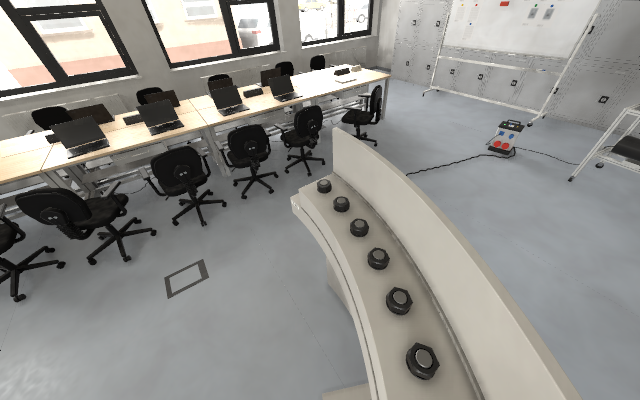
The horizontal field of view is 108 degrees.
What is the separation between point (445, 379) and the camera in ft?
1.698

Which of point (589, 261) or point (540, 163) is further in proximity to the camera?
point (540, 163)

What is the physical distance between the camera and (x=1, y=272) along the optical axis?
2285 mm

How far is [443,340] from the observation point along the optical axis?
57.5 cm

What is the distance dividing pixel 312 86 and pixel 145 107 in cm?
229.8

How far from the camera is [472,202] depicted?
8.707 feet

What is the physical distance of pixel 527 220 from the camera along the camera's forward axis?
2410mm

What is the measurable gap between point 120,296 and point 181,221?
898 millimetres

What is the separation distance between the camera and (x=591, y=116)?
3.741m

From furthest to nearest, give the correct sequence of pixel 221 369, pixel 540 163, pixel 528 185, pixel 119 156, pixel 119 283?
pixel 540 163, pixel 528 185, pixel 119 156, pixel 119 283, pixel 221 369

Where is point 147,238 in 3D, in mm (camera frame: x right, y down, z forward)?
(-1867, 417, 2515)

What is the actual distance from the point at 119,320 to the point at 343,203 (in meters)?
2.169

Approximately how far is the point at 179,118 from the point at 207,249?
5.938 ft

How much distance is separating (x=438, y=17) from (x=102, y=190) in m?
6.857

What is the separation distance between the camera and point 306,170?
3.330 m

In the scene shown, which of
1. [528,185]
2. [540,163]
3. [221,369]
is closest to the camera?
[221,369]

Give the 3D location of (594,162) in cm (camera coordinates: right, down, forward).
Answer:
(365.4, -49.9, 309.4)

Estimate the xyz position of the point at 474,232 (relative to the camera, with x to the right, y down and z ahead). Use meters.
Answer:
(1.550, 0.326, 2.331)

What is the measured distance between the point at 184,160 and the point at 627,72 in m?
5.910

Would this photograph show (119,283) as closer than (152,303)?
No

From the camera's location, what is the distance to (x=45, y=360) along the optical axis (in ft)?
5.509

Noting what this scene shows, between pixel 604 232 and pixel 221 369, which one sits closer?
pixel 221 369

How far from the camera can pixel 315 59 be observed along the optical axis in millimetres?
5021
